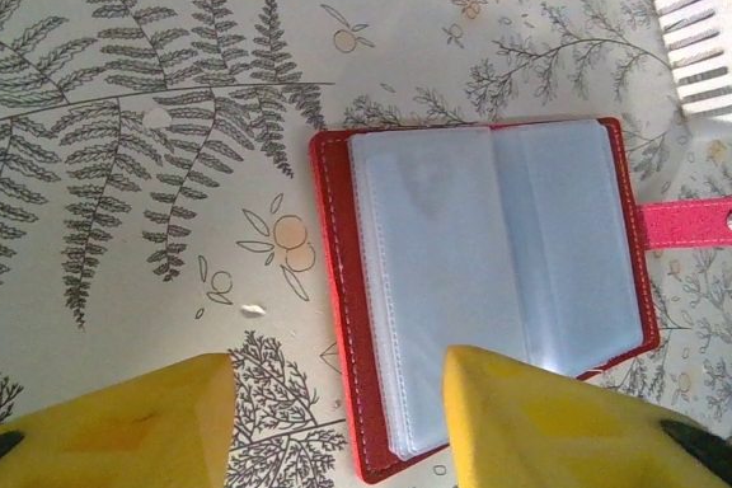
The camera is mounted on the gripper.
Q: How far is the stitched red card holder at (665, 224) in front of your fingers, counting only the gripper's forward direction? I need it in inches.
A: 4.8 in
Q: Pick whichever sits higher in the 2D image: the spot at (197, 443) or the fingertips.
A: the fingertips
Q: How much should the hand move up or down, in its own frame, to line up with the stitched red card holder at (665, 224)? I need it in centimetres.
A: 3.6 cm down
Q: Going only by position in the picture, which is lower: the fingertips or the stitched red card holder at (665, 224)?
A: the fingertips
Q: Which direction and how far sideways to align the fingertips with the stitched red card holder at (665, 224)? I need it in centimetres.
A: 14.7 cm to the right
